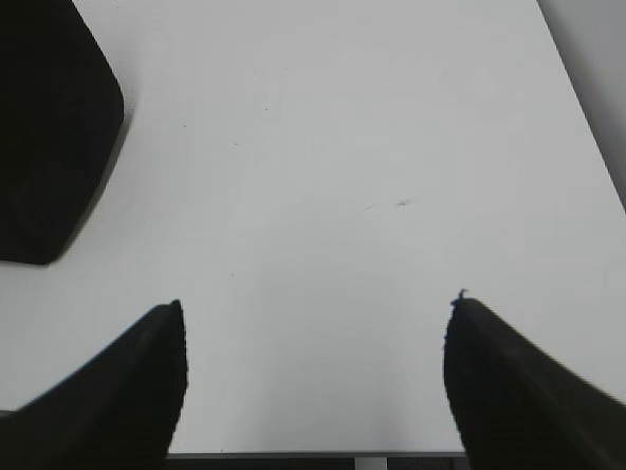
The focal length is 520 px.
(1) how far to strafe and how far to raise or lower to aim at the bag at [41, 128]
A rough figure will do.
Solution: It needs 0.16 meters left and 0.00 meters up.
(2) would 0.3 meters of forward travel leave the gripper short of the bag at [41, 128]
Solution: no
